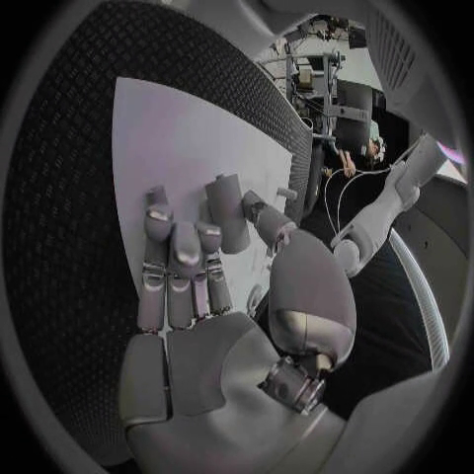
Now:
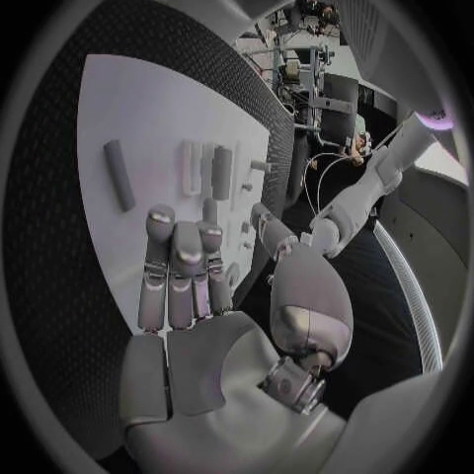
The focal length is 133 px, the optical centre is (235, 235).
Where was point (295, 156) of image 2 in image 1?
[311, 167]
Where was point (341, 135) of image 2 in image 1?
[356, 143]
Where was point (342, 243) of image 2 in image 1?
[362, 262]
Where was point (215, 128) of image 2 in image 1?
[245, 159]
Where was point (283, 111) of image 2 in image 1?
[303, 126]
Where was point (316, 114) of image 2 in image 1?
[331, 122]
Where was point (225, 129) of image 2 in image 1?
[254, 158]
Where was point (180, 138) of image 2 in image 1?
[213, 175]
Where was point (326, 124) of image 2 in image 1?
[340, 132]
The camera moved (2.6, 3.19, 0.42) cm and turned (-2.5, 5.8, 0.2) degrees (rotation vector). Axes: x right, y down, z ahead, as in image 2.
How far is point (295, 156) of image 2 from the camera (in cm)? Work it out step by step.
Match in image 1: (311, 167)
Lens distortion: too large to triangulate
Estimated depth ≈ 117.7 cm
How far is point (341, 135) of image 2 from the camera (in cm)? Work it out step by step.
Match in image 1: (356, 143)
Lens distortion: too large to triangulate
Estimated depth ≈ 75.8 cm
